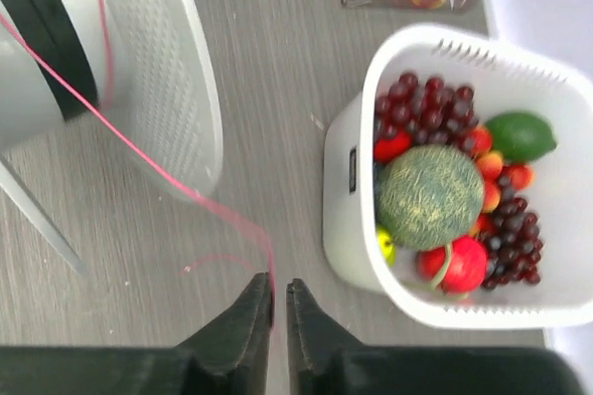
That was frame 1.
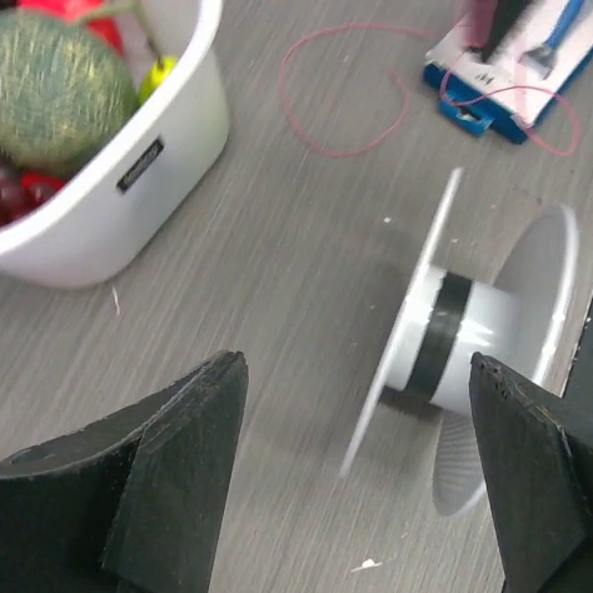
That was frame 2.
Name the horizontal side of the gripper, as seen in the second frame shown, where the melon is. left
